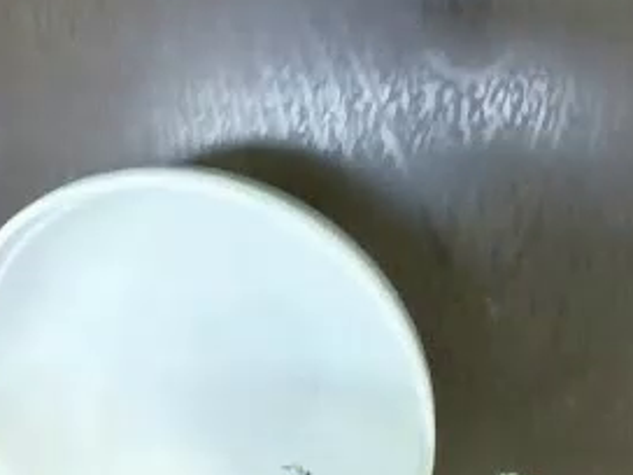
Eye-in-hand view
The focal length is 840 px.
The distance from the camera to pixel (515, 268) is 210 mm.
The estimated depth of pixel (501, 47) from the camera is 199 mm.
The estimated depth of pixel (196, 455) from the camera is 207 mm.
From where the picture was taken, pixel (603, 429) is about 216 mm away.
Along the camera's viewing axis, pixel (280, 348) is 197 mm out.
